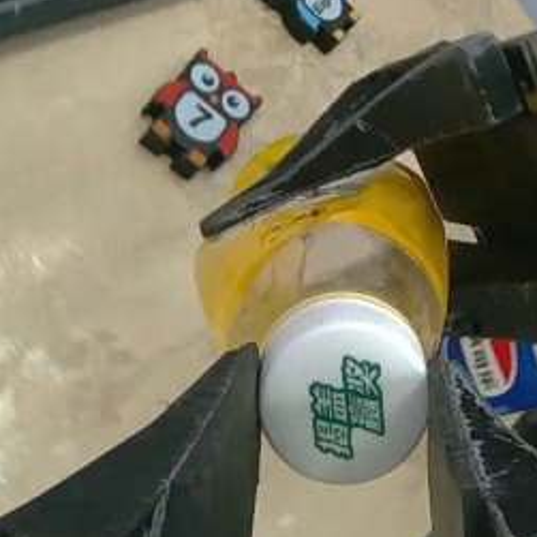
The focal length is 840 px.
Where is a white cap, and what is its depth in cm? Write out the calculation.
Pixel: (343, 366)
Edges: (343, 296), (343, 482)
Apparent span = 482 - 296 = 186 px
Physical span ~ 3.1 cm
Distance = focal length * physical span / apparent span = 840 * 3.1 / 186 = 14.0 cm
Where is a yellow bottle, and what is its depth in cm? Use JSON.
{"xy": [362, 319], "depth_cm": 13.4}
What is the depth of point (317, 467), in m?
0.14
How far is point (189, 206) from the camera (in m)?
0.47
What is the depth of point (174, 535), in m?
0.07
